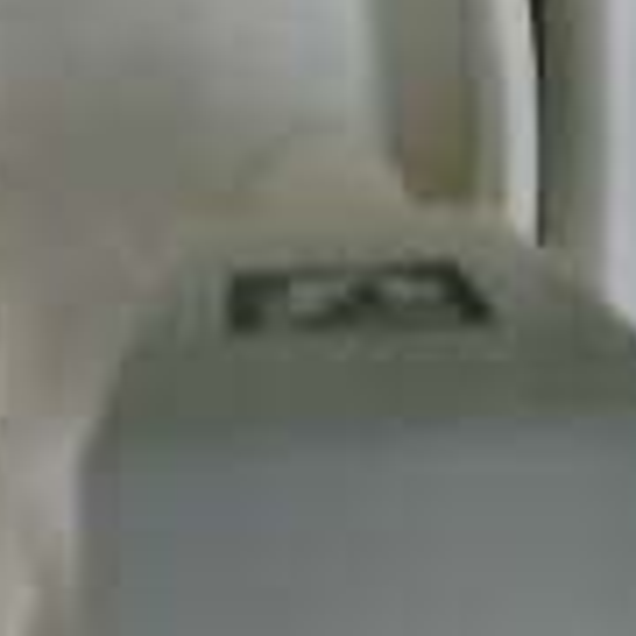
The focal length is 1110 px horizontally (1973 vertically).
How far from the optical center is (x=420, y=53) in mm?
142

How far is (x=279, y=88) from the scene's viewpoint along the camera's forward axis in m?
0.144

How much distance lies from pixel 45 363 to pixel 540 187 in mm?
67

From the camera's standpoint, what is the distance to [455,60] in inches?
5.56

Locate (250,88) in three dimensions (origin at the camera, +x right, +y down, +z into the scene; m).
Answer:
(-0.009, -0.017, 0.144)

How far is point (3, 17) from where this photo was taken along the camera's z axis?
0.141m

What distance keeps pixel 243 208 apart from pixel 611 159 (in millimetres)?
48

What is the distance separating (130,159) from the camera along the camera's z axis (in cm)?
14.5

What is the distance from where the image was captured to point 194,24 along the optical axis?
0.464 ft

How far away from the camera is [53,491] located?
0.153m

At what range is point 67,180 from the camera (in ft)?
0.478

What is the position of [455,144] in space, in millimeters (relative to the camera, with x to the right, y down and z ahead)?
(18, -13, 145)

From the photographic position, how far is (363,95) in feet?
0.473

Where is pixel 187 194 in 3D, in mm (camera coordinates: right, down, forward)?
(-17, -9, 147)
